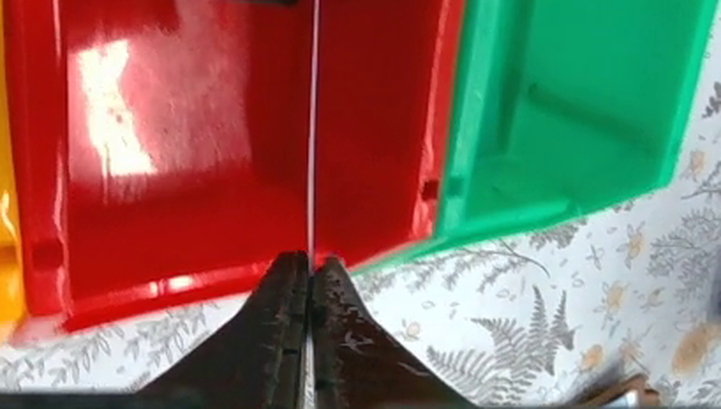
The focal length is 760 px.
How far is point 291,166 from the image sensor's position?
285 mm

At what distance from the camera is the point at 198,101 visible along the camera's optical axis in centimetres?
25.8

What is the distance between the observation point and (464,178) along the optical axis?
0.234 meters

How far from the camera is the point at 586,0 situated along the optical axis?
1.010ft

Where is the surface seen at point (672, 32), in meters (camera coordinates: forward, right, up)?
(0.282, 0.114, 0.063)

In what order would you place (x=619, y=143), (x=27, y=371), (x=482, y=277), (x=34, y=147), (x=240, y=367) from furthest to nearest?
(x=482, y=277), (x=619, y=143), (x=27, y=371), (x=34, y=147), (x=240, y=367)

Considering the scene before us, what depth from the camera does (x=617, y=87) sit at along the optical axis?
30.5 cm

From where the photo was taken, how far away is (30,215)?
6.48 inches

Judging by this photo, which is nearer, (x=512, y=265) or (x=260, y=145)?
(x=260, y=145)

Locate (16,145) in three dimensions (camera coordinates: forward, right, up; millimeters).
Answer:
(159, -74, 13)

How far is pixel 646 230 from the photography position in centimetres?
45.8

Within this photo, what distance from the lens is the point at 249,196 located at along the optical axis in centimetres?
27.8

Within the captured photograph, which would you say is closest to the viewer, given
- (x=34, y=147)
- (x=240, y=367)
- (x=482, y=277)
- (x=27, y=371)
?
(x=240, y=367)

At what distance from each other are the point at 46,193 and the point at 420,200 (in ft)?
0.357

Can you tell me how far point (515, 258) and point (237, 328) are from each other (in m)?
0.313

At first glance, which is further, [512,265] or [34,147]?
[512,265]

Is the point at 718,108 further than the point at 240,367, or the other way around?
the point at 718,108

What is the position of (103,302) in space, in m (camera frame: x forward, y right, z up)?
(0.222, -0.076, -0.029)

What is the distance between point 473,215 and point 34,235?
17.9cm

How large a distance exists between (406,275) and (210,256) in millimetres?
133

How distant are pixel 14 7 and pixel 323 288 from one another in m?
0.086

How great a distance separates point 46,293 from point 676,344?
0.472 metres

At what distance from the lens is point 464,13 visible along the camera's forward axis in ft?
0.696
